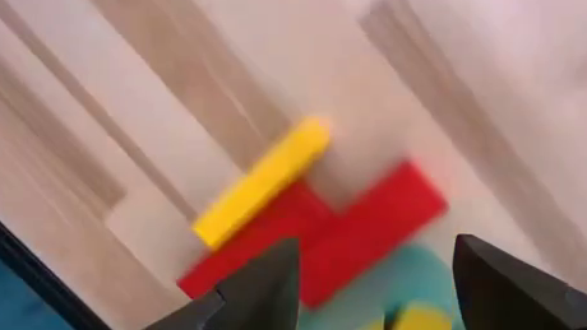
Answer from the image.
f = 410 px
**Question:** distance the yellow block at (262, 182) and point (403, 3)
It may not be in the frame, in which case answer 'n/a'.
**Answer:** In the real scene, the yellow block at (262, 182) and point (403, 3) are separated by 9.9cm, point to point.

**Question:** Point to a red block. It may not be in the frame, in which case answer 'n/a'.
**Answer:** (329, 246)

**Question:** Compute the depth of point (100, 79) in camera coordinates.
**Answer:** The camera sees point (100, 79) at a depth of 22.1cm.

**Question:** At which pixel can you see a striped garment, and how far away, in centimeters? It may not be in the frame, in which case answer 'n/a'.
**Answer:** n/a

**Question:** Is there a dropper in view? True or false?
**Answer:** False.

